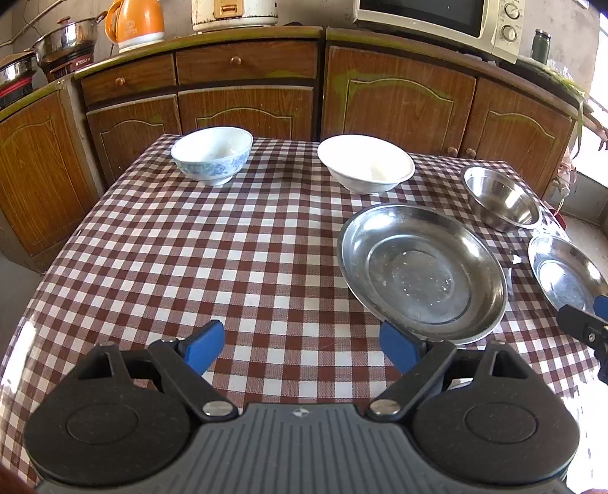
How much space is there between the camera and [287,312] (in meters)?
0.283

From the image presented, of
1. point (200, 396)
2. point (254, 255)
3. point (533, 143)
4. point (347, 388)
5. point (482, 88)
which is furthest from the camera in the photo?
point (533, 143)

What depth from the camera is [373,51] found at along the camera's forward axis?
508 millimetres

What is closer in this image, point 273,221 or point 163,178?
point 273,221

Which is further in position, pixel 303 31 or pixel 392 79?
pixel 392 79

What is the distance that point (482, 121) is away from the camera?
0.571 m

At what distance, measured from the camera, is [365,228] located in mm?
349

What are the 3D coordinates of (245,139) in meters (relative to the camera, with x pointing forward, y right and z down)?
(0.427, -0.093, -0.196)

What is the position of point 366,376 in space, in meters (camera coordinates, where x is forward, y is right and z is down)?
(0.236, 0.058, 0.106)

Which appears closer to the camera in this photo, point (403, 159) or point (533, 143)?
point (403, 159)

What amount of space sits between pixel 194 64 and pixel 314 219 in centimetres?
56.5

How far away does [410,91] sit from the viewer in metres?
0.563

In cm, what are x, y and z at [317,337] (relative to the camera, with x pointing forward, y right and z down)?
(26.4, 1.4, 7.5)

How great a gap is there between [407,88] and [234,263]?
58.2 cm

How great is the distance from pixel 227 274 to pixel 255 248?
0.168 feet

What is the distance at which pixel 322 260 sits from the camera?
332mm

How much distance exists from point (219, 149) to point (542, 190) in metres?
0.954

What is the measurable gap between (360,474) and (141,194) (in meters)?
0.492

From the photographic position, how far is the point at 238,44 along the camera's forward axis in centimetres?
52.8

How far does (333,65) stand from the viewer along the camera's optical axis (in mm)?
548

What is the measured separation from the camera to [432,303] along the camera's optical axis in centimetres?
29.2

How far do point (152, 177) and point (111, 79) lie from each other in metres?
0.497

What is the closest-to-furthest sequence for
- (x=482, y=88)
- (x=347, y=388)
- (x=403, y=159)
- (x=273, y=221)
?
(x=347, y=388), (x=273, y=221), (x=403, y=159), (x=482, y=88)
